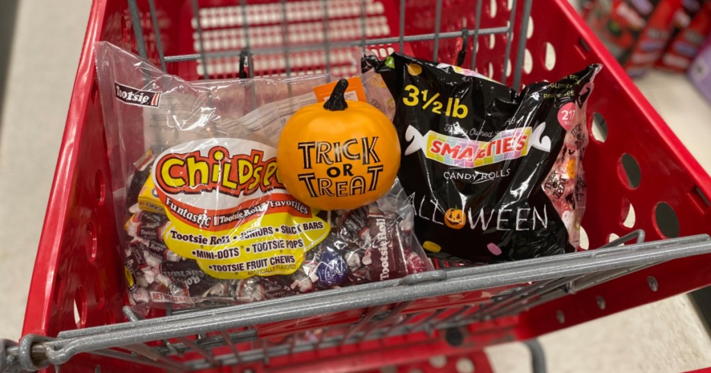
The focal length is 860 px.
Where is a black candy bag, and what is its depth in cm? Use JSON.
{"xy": [489, 160], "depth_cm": 88.5}
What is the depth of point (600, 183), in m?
0.966
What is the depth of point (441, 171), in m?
0.883
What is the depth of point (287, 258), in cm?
84.0
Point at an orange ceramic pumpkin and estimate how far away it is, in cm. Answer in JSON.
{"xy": [337, 152], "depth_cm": 79.1}
